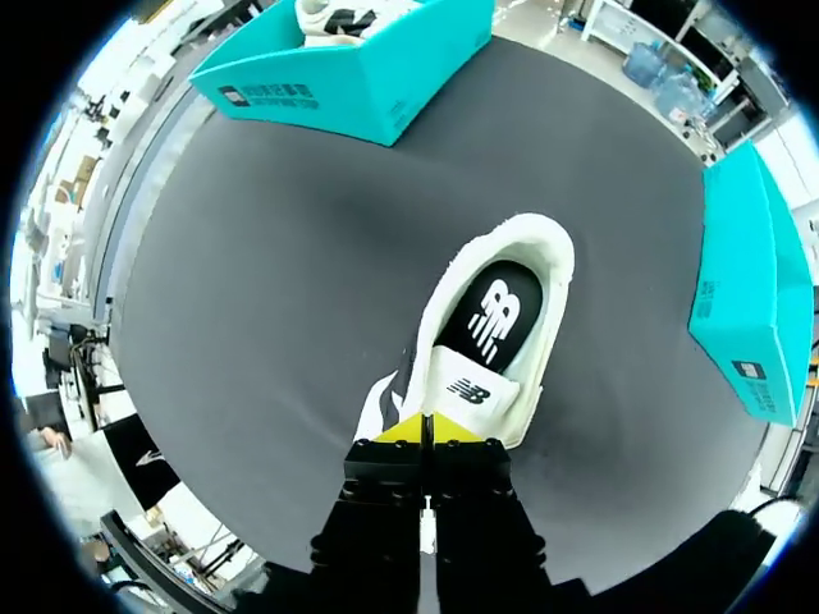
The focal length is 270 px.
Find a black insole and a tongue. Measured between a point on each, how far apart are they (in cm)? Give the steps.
Black insole: pixel (493, 319), depth ≈ 19.3 cm
Tongue: pixel (465, 390), depth ≈ 14.2 cm
Difference across the image ≈ 4.7 cm
Depth difference = 19.3 - 14.2 = 5.1 cm
Distance = √(difference across the image² + depth difference²) = √(4.7² + 5.1²) = 6.9 cm
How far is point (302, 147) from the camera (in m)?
0.261
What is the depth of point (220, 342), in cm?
26.1
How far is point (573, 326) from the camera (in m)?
0.231
